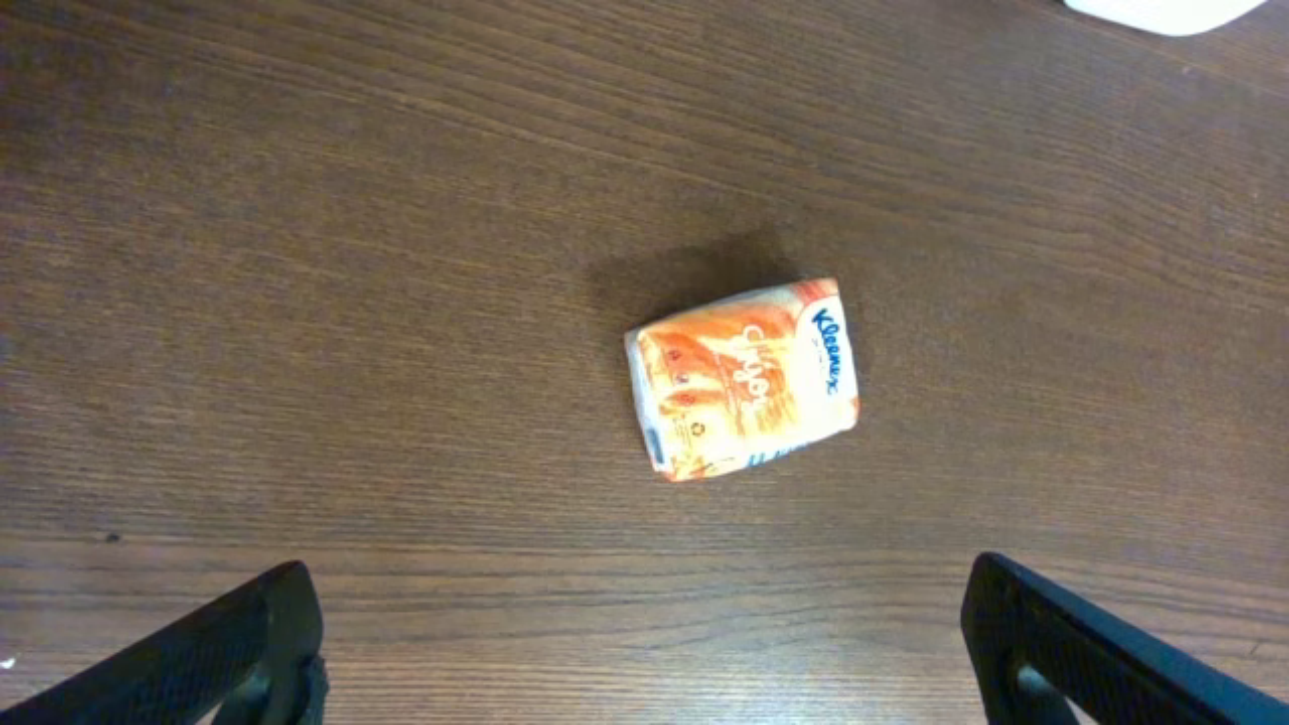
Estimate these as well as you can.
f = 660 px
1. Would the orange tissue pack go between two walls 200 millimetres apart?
Yes
